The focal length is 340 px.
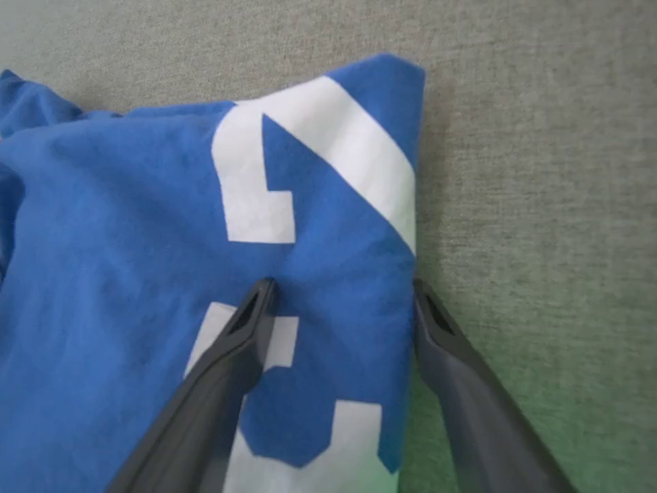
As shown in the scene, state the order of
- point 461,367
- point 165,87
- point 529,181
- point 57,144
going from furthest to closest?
point 165,87 → point 57,144 → point 529,181 → point 461,367

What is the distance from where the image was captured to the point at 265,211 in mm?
104

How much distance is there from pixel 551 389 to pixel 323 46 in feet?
0.446

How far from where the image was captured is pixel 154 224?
0.392ft

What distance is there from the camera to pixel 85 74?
0.190m

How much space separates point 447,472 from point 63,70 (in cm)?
28.1

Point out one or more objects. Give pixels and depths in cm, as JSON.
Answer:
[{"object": "blue cloth", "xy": [111, 239], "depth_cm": 12.1}]

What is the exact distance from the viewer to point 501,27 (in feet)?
0.339

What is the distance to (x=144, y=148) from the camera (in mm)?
118

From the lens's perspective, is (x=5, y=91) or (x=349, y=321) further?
(x=5, y=91)

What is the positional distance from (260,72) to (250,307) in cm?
9.8

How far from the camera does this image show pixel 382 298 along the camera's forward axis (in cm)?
9.2

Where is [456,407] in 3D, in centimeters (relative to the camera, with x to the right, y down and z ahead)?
(2.6, 3.3, 6.8)

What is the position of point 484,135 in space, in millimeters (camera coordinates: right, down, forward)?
(47, -33, 99)

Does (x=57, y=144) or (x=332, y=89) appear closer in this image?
(x=332, y=89)

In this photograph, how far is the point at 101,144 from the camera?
12.3 centimetres

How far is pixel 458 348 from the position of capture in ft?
0.248

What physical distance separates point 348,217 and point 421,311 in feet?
0.104
